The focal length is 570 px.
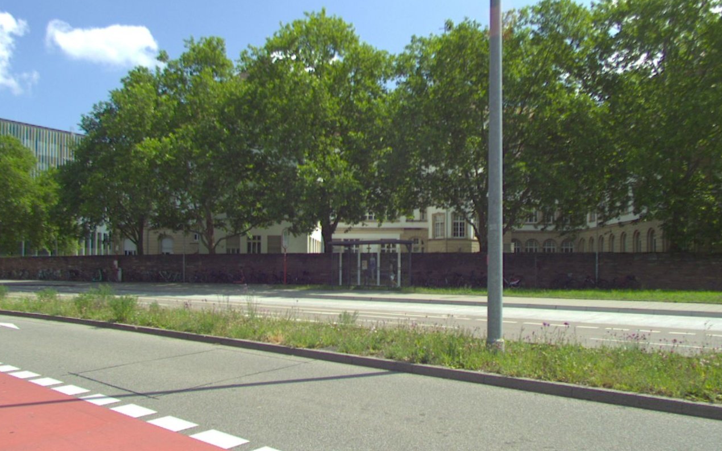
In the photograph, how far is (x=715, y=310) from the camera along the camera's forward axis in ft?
54.7

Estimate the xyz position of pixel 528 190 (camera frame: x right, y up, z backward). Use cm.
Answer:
(966, 195, -3326)

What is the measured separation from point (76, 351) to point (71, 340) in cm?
163

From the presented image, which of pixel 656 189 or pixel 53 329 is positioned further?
pixel 656 189

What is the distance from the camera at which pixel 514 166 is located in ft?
97.0

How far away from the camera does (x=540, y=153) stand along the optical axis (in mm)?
33310

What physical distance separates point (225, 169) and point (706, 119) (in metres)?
25.7

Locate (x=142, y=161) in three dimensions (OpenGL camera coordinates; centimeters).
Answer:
(-1399, 394, -3598)

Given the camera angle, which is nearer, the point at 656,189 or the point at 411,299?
the point at 411,299

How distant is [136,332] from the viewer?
11.2 metres

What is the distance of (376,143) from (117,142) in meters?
22.9

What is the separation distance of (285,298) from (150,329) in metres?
16.6

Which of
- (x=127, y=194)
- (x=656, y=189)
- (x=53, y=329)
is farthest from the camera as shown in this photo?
(x=127, y=194)

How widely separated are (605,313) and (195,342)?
1347 cm

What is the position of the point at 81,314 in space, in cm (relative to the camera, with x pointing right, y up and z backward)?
(-702, -216, -1388)

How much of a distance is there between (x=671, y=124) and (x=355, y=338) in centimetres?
2833

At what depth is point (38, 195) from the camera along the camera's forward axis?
197 feet

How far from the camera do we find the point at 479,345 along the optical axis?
737cm

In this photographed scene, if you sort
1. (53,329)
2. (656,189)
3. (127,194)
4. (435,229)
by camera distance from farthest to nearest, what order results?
(435,229)
(127,194)
(656,189)
(53,329)

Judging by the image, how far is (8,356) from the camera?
28.9ft

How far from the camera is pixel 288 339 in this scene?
8835 millimetres

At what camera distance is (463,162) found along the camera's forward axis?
3199 centimetres

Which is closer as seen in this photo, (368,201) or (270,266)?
(368,201)
